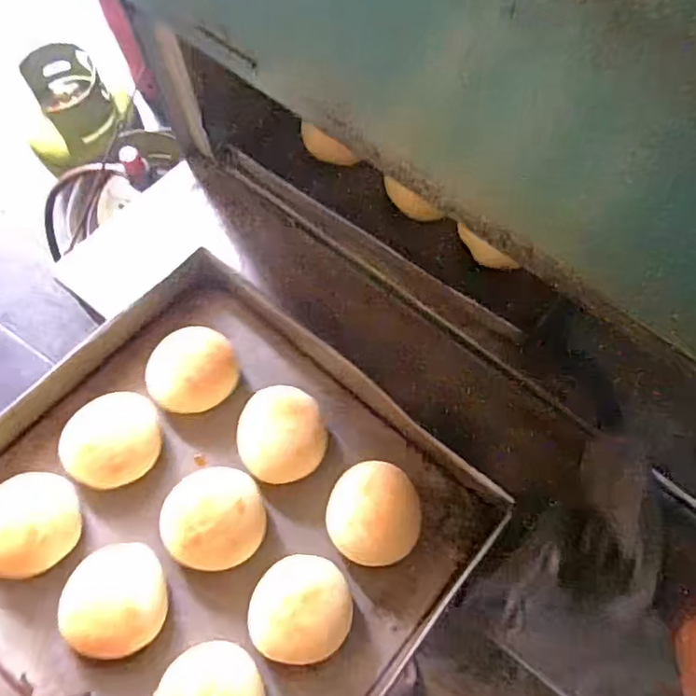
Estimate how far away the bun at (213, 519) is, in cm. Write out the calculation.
Edge pixels: (159, 520), (267, 520)
Real size ≈ 10.8 cm
Size in pixels = 267 - 159 = 108 px
Focal length ≈ 600 px
Depth = focal length × real size / size in pixels = 600 × 10.8 / 108 = 60.0 cm
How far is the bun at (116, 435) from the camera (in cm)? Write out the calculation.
Edge pixels: (58, 441), (162, 441)
Real size ≈ 11.0 cm
Size in pixels = 162 - 58 = 104 px
Depth = focal length × real size / size in pixels = 600 × 11.0 / 104 = 63.5 cm
